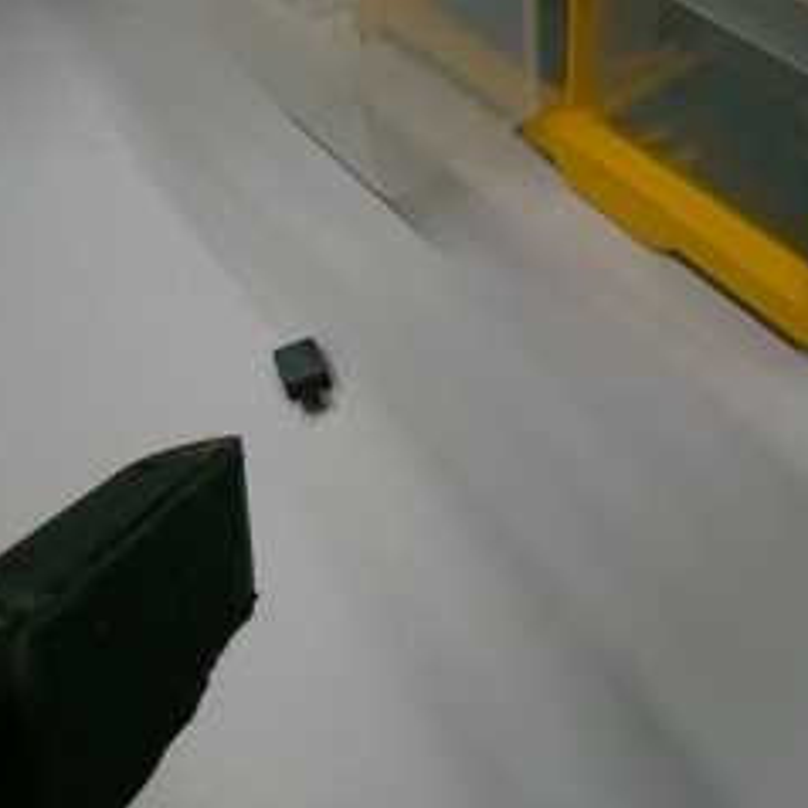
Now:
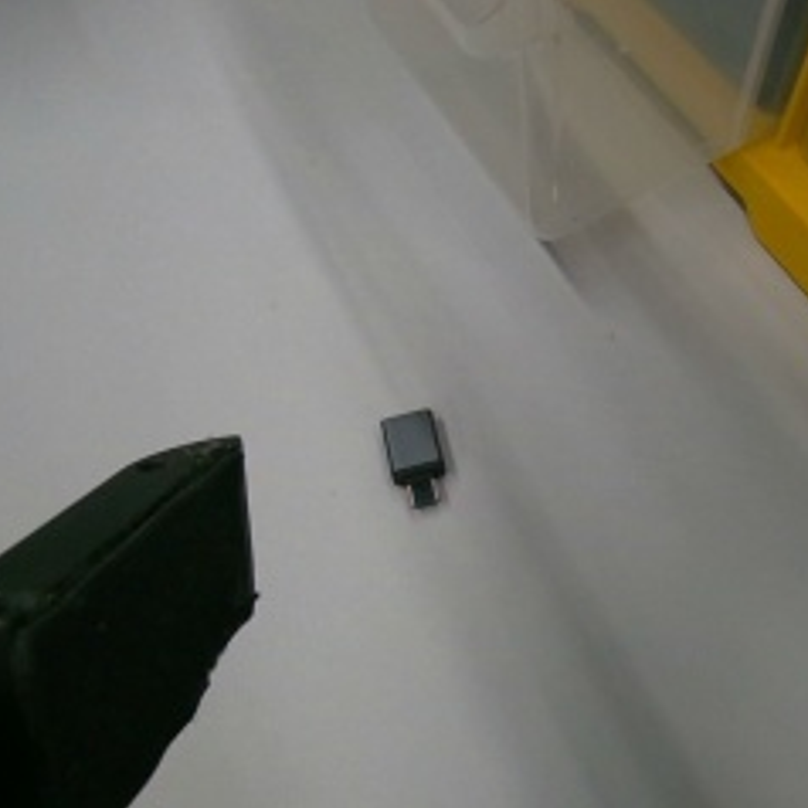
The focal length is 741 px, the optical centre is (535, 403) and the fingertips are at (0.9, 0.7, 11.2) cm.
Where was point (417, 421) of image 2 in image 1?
[302, 348]
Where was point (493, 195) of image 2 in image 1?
[351, 185]
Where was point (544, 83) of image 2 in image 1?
[355, 49]
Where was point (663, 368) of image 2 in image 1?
[505, 287]
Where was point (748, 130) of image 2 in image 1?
[541, 99]
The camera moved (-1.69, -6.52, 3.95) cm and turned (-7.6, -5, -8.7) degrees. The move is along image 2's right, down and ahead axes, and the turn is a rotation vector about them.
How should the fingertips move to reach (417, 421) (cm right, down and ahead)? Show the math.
Same point in image 1: (302, 348)
Lens distortion: small
With the camera's turn undone = (302, 348) rotated by (7.6, 5, 8.7) degrees = (385, 220)
Disparity in y = 220 − 421 = -201 px
Pixels from centre = 220 − 403 = -183 px
Depth = (focal length × move down − pixels from centre × move ahead) ÷ disparity = (741 × (-6.52) − (-183) × 3.95) ÷ (-201) = (-4831.32 − (-722.85)) ÷ (-201) = -4108.47 ÷ (-201) = 20.4 cm
Right of the camera = (x − centre x) × depth ÷ focal length = (417 − 535) × 20.4 ÷ 741 = -3.2 cm
Down from the camera = (y − centre y) × depth ÷ focal length = (421 − 403) × 20.4 ÷ 741 = 0.5 cm
Offset = (right, down, depth) − fingertips = (-3.2, 0.5, 20.4) − (0.9, 0.7, 11.2) = (-4.1, -0.2, 9.2) cm
Between the fingers? no
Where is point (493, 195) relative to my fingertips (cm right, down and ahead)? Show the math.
Same point in image 1: (351, 185)
Lens distortion: small
With the camera's turn undone = (351, 185) rotated by (7.6, 5, 8.7) degrees = (454, 56)
Disparity in y = 56 − 195 = -139 px
Pixels from centre = 56 − 403 = -347 px
Depth = (focal length × move down − pixels from centre × move ahead) ÷ disparity = (741 × (-6.52) − (-347) × 3.95) ÷ (-139) = (-4831.32 − (-1370.65)) ÷ (-139) = -3460.67 ÷ (-139) = 24.9 cm
Right of the camera = (x − centre x) × depth ÷ focal length = (493 − 535) × 24.9 ÷ 741 = -1.4 cm
Down from the camera = (y − centre y) × depth ÷ focal length = (195 − 403) × 24.9 ÷ 741 = -7.0 cm
Offset = (right, down, depth) − fingertips = (-1.4, -7.0, 24.9) − (0.9, 0.7, 11.2) = (-2.3, -7.7, 13.7) cm
Between the fingers? no
